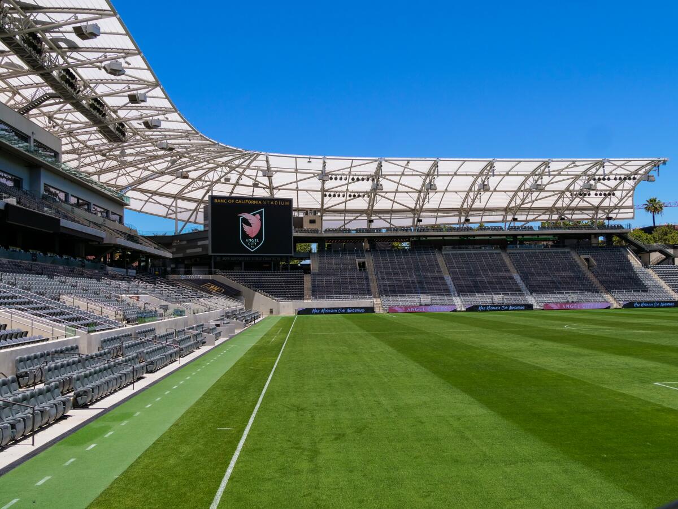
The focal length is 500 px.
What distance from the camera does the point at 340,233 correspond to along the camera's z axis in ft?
219

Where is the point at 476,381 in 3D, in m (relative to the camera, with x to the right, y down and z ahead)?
(4.08, 3.78, 14.91)

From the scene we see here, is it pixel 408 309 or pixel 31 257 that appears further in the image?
pixel 408 309

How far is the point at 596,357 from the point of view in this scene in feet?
61.9

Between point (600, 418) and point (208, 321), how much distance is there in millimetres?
28746

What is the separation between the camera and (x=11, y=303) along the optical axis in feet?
63.6

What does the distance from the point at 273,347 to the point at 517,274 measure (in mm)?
47594

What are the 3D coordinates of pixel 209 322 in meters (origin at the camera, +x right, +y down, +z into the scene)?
(-9.01, 4.69, 34.78)

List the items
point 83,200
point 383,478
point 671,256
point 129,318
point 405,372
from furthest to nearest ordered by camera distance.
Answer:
point 671,256 > point 83,200 > point 129,318 > point 405,372 > point 383,478

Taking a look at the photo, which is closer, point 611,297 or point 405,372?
point 405,372

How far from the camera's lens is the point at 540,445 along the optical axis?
9008mm

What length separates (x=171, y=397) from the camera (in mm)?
13836

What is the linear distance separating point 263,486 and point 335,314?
48.6 meters

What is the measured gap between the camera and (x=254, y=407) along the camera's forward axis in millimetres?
12375

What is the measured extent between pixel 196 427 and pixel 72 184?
39.7 meters

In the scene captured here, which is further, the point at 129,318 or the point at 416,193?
the point at 416,193

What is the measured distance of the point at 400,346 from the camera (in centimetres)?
2392

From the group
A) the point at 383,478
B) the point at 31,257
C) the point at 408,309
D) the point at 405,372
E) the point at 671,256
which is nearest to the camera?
the point at 383,478

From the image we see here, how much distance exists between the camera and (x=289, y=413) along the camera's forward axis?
11672 mm

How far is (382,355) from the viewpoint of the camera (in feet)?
68.5

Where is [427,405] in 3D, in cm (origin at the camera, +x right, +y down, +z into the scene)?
(215, 365, 1212)

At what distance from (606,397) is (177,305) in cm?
2677

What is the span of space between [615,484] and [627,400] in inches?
225
